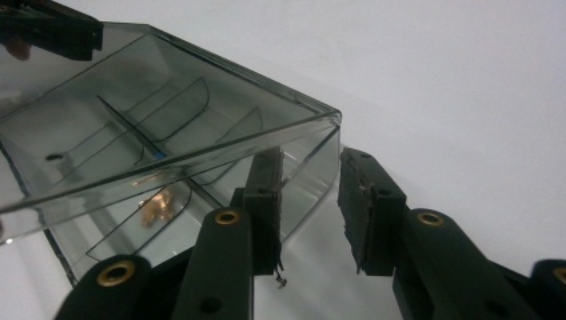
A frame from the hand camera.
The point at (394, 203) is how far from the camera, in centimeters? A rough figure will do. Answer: 8 cm
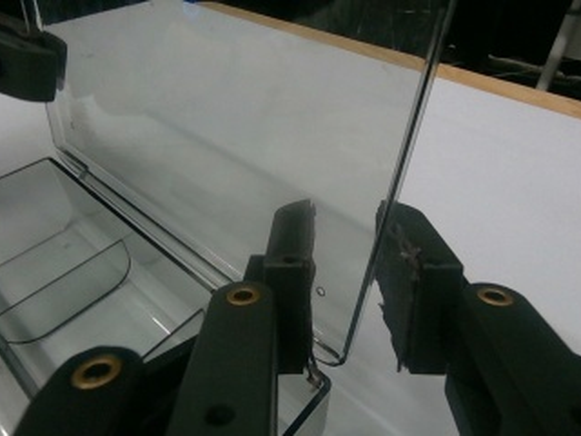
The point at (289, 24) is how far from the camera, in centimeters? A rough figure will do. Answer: 8 cm
